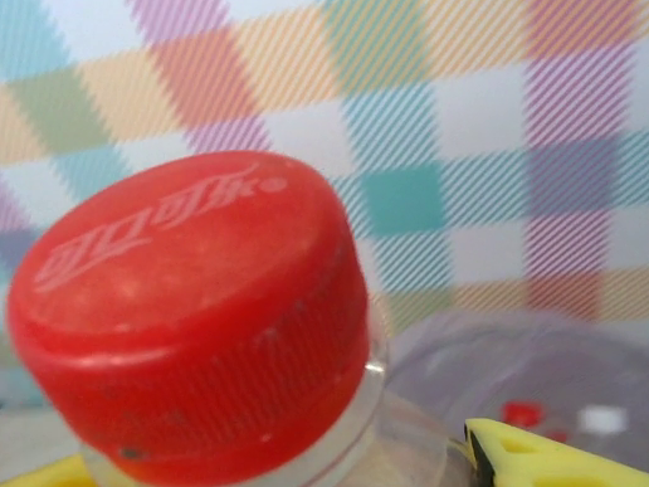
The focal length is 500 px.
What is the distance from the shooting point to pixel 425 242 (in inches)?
23.12

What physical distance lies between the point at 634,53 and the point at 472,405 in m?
0.345

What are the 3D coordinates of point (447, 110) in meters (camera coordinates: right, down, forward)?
(0.120, -0.131, 0.491)

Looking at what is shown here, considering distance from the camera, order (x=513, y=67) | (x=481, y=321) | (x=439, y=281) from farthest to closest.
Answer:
(x=439, y=281) > (x=513, y=67) > (x=481, y=321)

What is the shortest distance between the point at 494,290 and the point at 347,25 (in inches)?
14.12

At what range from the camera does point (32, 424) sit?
824 millimetres

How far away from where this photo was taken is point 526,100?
477 millimetres

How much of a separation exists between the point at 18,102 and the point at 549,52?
0.543 meters

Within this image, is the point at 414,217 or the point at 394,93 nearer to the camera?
the point at 394,93

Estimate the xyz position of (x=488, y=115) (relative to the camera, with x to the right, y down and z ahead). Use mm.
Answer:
(160, -125, 489)

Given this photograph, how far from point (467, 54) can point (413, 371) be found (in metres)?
0.291

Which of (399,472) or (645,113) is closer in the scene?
(399,472)

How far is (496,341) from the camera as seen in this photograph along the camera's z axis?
0.430 meters

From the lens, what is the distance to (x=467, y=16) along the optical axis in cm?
44.0

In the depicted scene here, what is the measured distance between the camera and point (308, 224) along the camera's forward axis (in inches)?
2.15

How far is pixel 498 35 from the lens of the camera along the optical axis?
1.464ft

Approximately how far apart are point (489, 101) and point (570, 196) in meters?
0.145

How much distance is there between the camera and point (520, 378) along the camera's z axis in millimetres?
448

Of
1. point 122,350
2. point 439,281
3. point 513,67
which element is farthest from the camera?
point 439,281

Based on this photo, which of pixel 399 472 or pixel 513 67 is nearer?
pixel 399 472

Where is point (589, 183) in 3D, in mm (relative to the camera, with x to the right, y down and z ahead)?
(277, -63, 519)

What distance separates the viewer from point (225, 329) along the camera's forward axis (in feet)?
0.150

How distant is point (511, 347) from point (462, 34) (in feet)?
0.925
